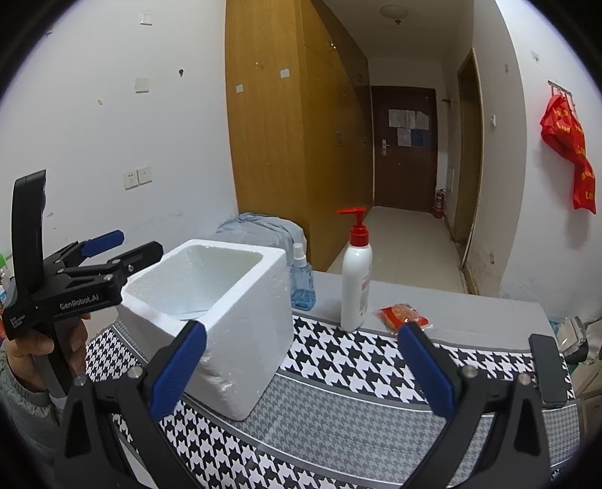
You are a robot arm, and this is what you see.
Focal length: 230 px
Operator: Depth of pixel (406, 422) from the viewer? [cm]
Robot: I'd say 20.7 cm.
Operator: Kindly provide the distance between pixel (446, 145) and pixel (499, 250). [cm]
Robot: Somewhere around 259.9 cm.
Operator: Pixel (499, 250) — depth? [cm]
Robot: I'd estimate 102.6 cm.
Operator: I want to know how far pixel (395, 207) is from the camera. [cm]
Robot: Looks like 359.7 cm.
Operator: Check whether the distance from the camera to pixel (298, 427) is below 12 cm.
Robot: No
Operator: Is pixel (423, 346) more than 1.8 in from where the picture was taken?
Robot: Yes
